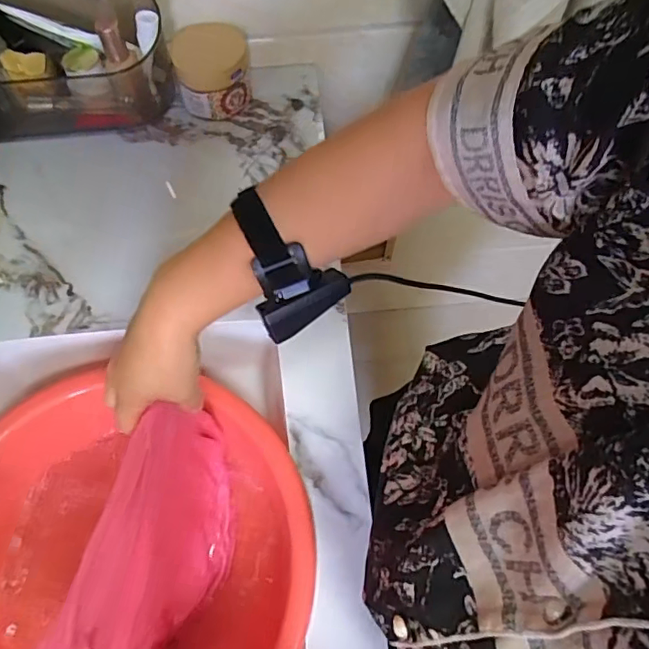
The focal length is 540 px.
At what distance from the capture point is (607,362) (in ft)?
0.807

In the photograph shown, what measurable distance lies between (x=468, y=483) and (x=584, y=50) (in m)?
0.241

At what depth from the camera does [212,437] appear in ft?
1.815

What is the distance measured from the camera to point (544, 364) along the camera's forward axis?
0.947 ft

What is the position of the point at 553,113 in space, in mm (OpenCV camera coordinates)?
(107, -99, 255)

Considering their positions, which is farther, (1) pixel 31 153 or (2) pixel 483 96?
(1) pixel 31 153

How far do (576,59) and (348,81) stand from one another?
599mm

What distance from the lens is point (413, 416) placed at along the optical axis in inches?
17.02

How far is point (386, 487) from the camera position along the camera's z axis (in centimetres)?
41.0

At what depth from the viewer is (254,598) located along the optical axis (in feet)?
1.777

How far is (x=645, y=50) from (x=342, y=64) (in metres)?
0.612

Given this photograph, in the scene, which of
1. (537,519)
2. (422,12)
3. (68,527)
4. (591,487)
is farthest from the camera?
(422,12)

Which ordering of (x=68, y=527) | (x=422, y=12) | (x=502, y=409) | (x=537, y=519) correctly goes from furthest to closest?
(x=422, y=12) > (x=68, y=527) > (x=502, y=409) > (x=537, y=519)

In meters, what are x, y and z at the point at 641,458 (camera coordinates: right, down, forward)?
(0.117, 0.049, 0.208)

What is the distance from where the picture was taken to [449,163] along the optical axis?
0.307m

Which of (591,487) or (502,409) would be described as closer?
(591,487)

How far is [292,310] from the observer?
394 millimetres

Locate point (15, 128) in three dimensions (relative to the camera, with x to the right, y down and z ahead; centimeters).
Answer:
(-38.2, -24.3, 63.9)

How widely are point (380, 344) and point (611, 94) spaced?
4.158 ft

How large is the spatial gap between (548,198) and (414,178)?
0.095 metres

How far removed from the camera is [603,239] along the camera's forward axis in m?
0.253

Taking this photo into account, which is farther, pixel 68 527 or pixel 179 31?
pixel 179 31

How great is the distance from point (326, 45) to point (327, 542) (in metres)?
0.639
